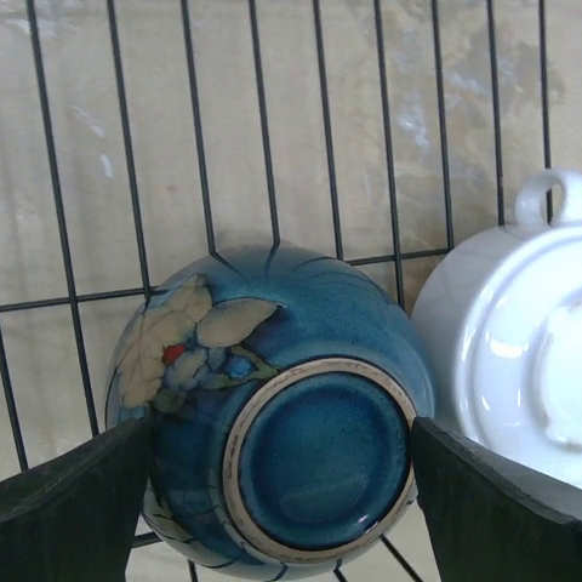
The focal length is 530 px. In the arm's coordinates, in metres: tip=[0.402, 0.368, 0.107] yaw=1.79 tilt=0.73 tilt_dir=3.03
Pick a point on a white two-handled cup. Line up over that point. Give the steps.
White two-handled cup: at (546, 320)
Going straight down, the gripper lands at: (281, 427)
Gap right in the picture ~ 0.101 m
Gap up in the picture ~ 0.026 m
Picture right, in the arm's axes = (cos(yaw), sin(yaw)) = (cos(1.79), sin(1.79)) = (-0.217, 0.976)
Picture up, in the arm's axes = (-sin(yaw), cos(yaw)) = (-0.976, -0.217)
Move = gap right * picture right + gap up * picture up = 0.101 * (-0.217, 0.976) + 0.026 * (-0.976, -0.217) = (-0.047, 0.093) m
Goal = tip + move = (0.402, 0.368) + (-0.047, 0.093) = (0.355, 0.461) m
Length of the move = sqrt((-0.047)**2 + 0.093**2) = 0.104 m
Lined up already (within 0.02 m)? 0.104 >= 0.02, so no
